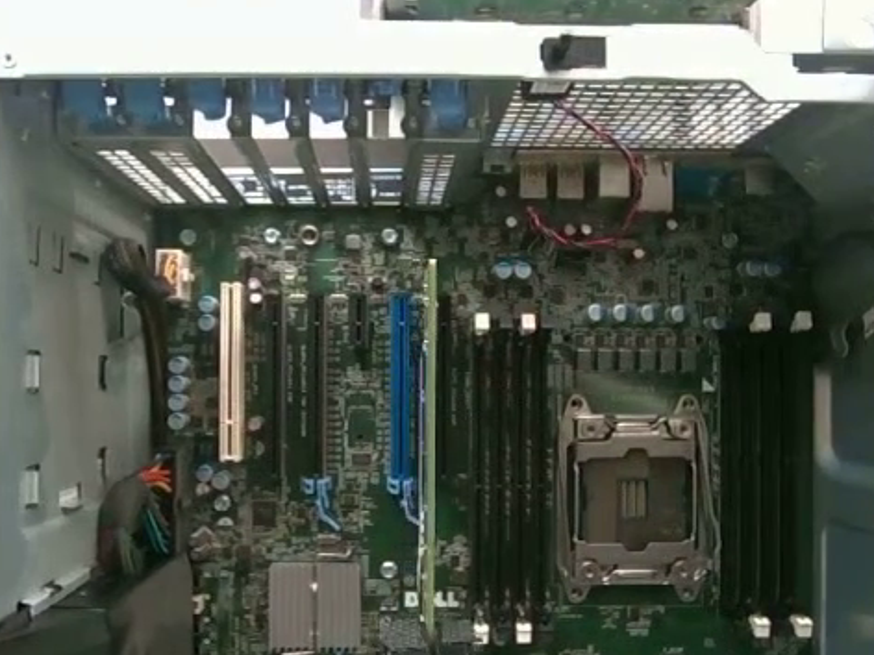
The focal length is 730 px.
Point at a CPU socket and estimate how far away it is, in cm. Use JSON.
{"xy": [639, 524], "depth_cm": 35.9}
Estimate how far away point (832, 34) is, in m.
0.231
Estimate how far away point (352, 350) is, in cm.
36.2
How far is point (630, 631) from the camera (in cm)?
36.1
